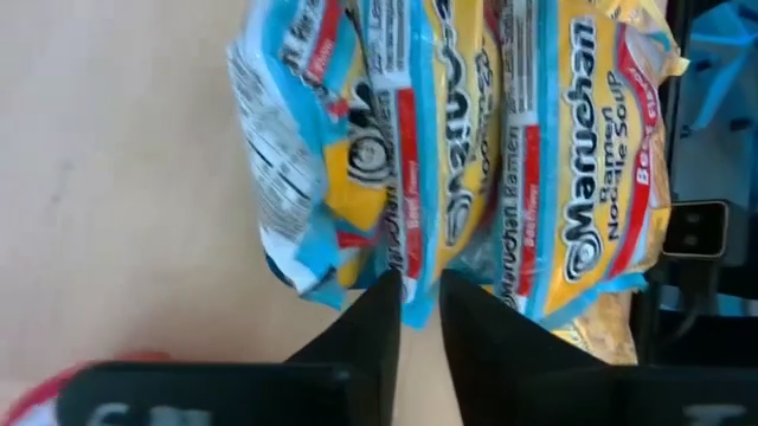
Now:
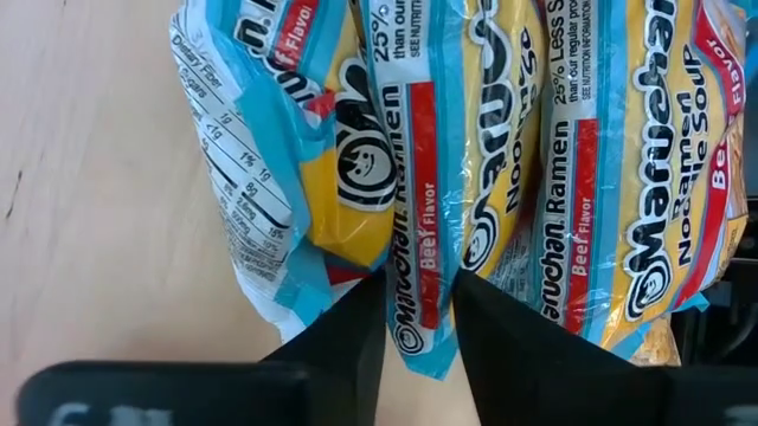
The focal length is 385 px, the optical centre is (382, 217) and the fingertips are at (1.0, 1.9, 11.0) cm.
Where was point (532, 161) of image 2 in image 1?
[497, 158]
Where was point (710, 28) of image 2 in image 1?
[630, 60]
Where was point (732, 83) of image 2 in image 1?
[647, 101]
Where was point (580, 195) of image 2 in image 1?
[529, 183]
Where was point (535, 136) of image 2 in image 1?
[498, 138]
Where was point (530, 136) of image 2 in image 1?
[494, 138]
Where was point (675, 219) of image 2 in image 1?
[603, 203]
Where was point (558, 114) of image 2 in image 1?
[511, 121]
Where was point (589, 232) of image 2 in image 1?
[536, 212]
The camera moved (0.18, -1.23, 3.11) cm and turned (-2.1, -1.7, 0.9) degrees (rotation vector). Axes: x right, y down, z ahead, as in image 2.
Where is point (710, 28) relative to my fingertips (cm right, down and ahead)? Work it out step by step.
Same point in image 1: (630, 60)
Lens distortion: small
Corrected for the turn = (630, 60) rotated by (2.1, 1.7, -0.9) degrees = (648, 36)
Shift in x = 648 - 710 = -62 px
Pixels from centre = 648 - 382 = 266 px
Depth = (focal length * move right - pixels from centre * move ahead) / shift = (385 * 0.18 - 266 * 3.11) / (-62) = (69.3 - 827.26) / (-62) = -757.96 / (-62) = 12.2 cm
Right of the camera ~ 10.5 cm
Down from the camera ~ -6.1 cm
From the fingertips = (right, down, depth) - fingertips = (10.5, -6.1, 12.2) - (1.0, 1.9, 11.0) = (9.5, -8.0, 1.2) cm
Would closing now pinch that exact spot? no
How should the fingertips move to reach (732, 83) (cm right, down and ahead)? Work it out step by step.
Same point in image 1: (647, 101)
Lens distortion: small
Corrected for the turn = (647, 101) rotated by (2.1, 1.7, -0.9) degrees = (666, 78)
Shift in x = 666 - 732 = -66 px
Pixels from centre = 666 - 382 = 284 px
Depth = (focal length * move right - pixels from centre * move ahead) / shift = (385 * 0.18 - 284 * 3.11) / (-66) = (69.3 - 883.24) / (-66) = -813.94 / (-66) = 12.3 cm
Right of the camera = (x - centre x) * depth / focal length = (732 - 382) * 12.3 / 385 = 11.2 cm
Down from the camera = (y - centre y) * depth / focal length = (83 - 217) * 12.3 / 385 = -4.3 cm
From the fingertips = (right, down, depth) - fingertips = (11.2, -4.3, 12.3) - (1.0, 1.9, 11.0) = (10.2, -6.2, 1.3) cm
Would closing now pinch that exact spot? no
